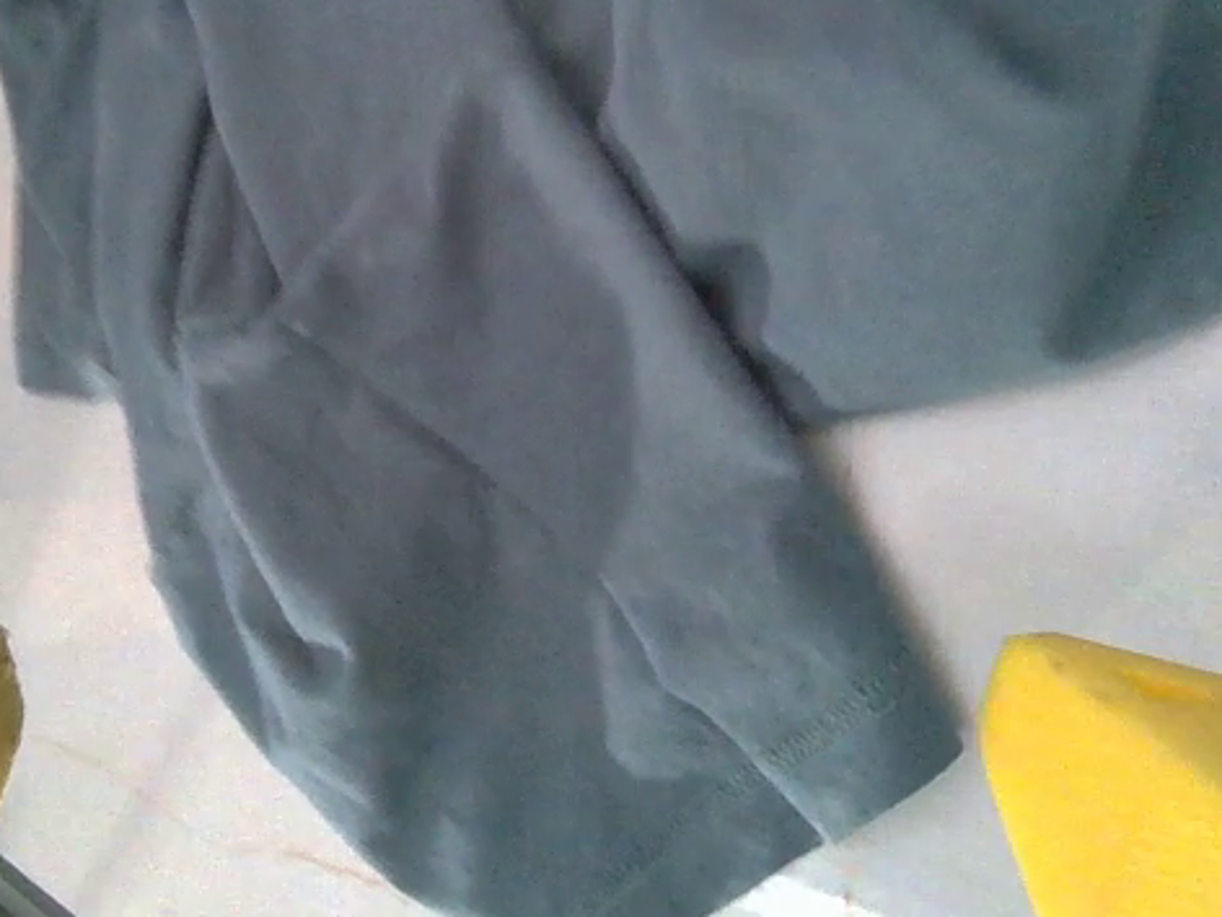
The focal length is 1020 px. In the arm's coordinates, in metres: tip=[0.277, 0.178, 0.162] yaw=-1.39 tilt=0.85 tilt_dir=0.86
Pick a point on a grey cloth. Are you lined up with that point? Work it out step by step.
Grey cloth: pixel (555, 104)
Going straight down, the gripper lands at: (904, 569)
Gap right in the picture ≈ -0.080 m
Gap up in the picture ≈ 0.114 m
Picture right, in the arm's axes = (cos(yaw), sin(yaw)) = (cos(-1.39), sin(-1.39)) = (0.180, -0.984)
Picture up, in the arm's axes = (-sin(yaw), cos(yaw)) = (0.984, 0.180)
Move = gap right × picture right + gap up × picture up = -0.080 × (0.180, -0.984) + 0.114 × (0.984, 0.180) = (0.098, 0.099) m
Goal = tip + move = (0.277, 0.178) + (0.098, 0.099) = (0.375, 0.277) m
Length of the move = √(0.098² + 0.099²) = 0.139 m
Lined up (within 0.02 m)? 0.139 ≥ 0.02, so no
